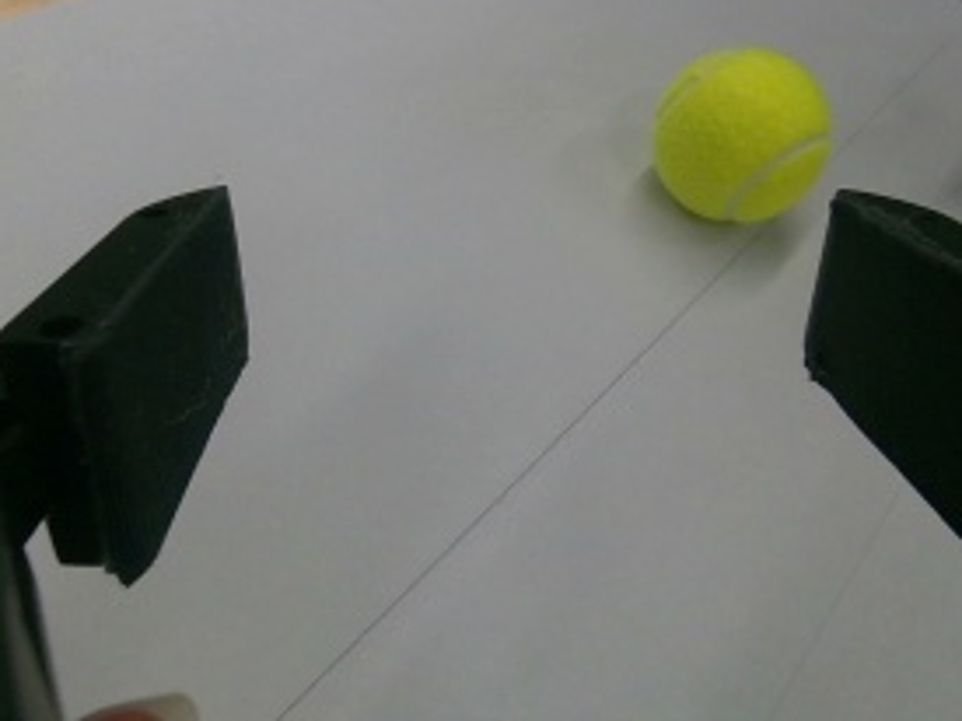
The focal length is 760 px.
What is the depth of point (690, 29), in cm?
40.3
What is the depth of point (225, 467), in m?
0.219
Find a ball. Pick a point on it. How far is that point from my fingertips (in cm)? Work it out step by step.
Where the fingertips would meet: at (512, 268), depth ≈ 10.8 cm
Ball: at (743, 131), depth ≈ 26.9 cm
Forward = object depth − fingertip depth = 26.9 − 10.8 = 16.1 cm
Right of the fingertips ≈ 8.9 cm
Down from the fingertips ≈ -5.6 cm
Distance = √(forward² + right² + down²) = √(16.1² + 8.9² + (-5.6)²) = 19.2 cm
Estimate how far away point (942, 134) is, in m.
0.380
